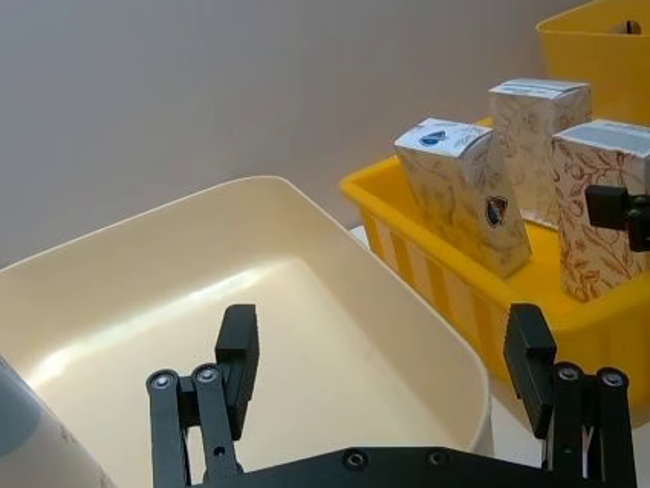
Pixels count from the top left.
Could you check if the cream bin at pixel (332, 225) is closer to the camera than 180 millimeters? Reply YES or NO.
NO.
